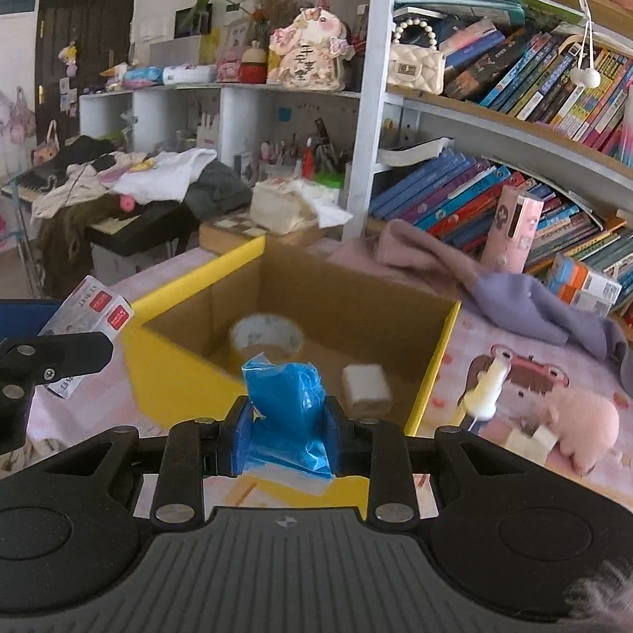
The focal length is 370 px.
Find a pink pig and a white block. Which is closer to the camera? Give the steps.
Pink pig: at (584, 424), depth ≈ 29.1 cm
White block: at (365, 386), depth ≈ 36.3 cm
Compare the depths: 29.1 < 36.3
Closer to the camera: pink pig
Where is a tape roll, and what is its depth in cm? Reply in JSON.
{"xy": [265, 336], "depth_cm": 39.3}
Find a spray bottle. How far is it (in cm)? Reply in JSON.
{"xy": [489, 389], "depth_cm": 27.3}
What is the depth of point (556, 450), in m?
0.33
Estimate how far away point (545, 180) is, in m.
0.54
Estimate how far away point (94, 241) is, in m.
0.72
